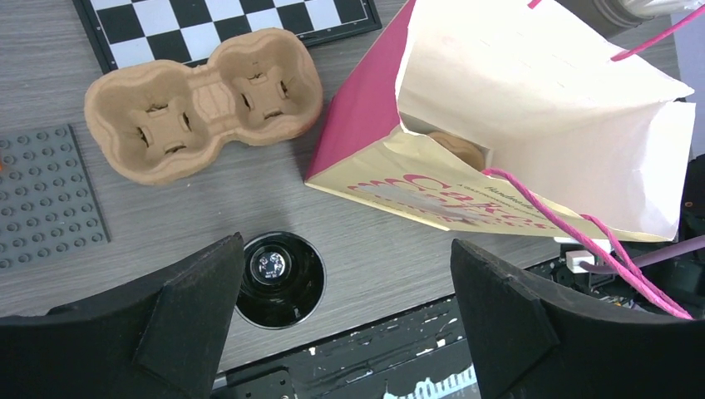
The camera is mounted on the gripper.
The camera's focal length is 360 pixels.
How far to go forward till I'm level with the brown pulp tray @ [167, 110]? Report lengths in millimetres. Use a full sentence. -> The along-axis distance from the fingertips to the brown pulp tray @ [167, 110] works out to 227 millimetres.
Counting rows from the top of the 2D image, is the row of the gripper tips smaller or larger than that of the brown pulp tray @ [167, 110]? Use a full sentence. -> The row number is larger for the gripper tips.
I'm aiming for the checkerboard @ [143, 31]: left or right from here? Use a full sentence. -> With the gripper as reference, the checkerboard @ [143, 31] sits to the left.
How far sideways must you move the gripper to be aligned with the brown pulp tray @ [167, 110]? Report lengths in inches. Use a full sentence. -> Measured left/right from the fingertips, the brown pulp tray @ [167, 110] sits 7.4 inches to the left.
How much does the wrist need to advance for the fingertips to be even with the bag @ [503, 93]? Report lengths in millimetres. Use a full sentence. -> To be level with the bag @ [503, 93], the gripper must still advance 206 millimetres.
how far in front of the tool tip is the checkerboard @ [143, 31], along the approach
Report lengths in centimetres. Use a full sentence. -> The gripper's remaining advance to be level with the checkerboard @ [143, 31] is 29.5 centimetres.
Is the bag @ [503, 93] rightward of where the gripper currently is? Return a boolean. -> true
